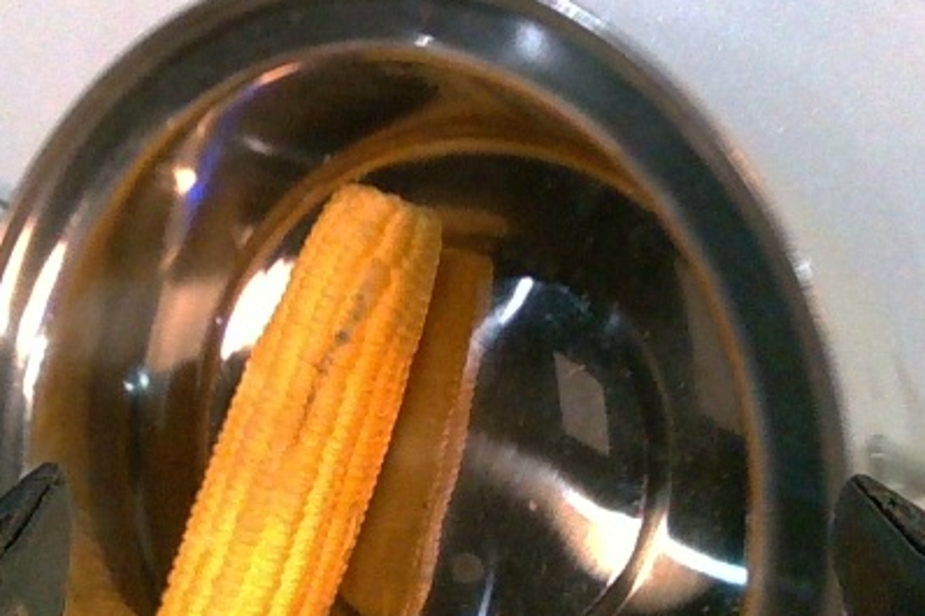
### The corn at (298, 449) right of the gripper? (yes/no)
no

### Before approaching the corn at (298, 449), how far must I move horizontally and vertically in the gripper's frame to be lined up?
3.0cm left / 10.2cm down

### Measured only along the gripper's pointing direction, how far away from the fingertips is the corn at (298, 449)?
13.3cm

